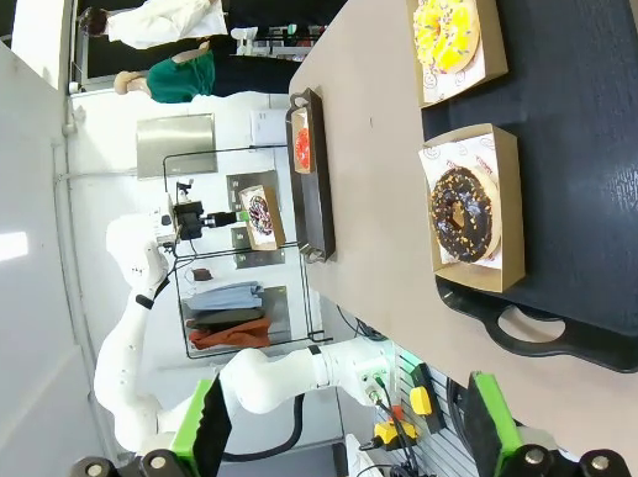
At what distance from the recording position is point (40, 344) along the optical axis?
3.01 m

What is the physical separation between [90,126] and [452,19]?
4530 mm

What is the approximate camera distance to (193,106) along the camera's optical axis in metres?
4.20

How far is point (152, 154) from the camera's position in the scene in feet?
13.59

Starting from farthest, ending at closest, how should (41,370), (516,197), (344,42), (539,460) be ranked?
(41,370), (344,42), (516,197), (539,460)

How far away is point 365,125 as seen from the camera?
27.69 inches

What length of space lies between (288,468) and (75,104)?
14.428 feet

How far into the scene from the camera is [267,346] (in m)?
4.27

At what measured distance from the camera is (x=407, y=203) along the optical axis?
0.59m

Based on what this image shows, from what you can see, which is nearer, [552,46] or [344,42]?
[552,46]

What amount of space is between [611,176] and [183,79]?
290.3cm

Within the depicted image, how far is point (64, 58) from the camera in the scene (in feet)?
12.06

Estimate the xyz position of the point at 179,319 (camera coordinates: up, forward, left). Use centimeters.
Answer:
(-78.3, 419.2, 136.9)

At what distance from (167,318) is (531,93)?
4.29 meters

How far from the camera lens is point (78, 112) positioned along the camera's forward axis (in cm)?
404.3

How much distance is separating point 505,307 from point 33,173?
3908 mm

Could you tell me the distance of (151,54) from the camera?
4.21 m

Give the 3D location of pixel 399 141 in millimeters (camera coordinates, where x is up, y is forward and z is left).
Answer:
(134, 595, -108)

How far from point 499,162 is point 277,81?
112.88 inches

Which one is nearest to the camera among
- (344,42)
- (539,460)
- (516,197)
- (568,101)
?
(539,460)

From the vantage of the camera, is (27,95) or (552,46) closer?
(552,46)

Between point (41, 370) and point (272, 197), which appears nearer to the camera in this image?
point (272, 197)

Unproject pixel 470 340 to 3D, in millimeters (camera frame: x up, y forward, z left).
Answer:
(-113, 467, -168)
